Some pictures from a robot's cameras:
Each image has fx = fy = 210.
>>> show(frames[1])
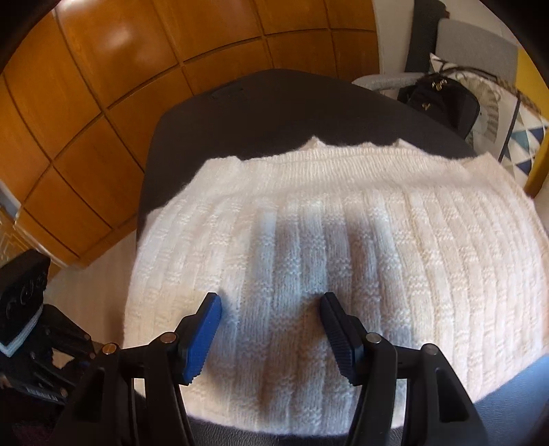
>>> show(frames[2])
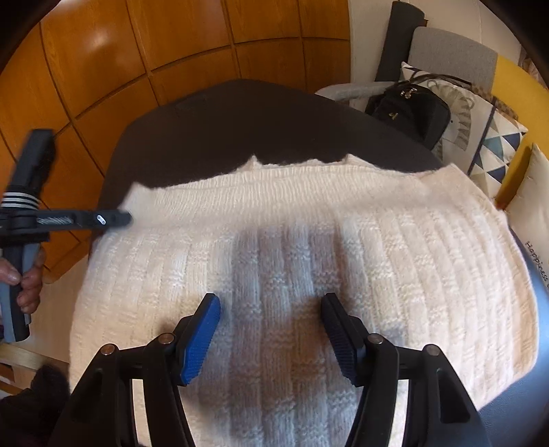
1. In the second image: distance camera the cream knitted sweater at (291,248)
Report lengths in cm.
14 cm
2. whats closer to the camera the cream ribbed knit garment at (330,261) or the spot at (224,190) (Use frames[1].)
the cream ribbed knit garment at (330,261)
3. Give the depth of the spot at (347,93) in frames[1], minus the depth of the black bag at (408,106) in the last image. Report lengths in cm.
-7 cm
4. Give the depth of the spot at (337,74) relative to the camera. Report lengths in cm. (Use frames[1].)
86 cm
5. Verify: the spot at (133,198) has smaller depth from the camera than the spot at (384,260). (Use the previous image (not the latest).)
no
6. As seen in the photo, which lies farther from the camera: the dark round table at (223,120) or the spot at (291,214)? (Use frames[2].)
the dark round table at (223,120)
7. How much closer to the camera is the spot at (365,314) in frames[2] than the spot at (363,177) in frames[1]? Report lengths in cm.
6 cm
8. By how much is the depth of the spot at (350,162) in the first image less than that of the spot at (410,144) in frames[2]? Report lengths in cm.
8 cm
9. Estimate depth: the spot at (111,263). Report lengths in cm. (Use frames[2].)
15 cm
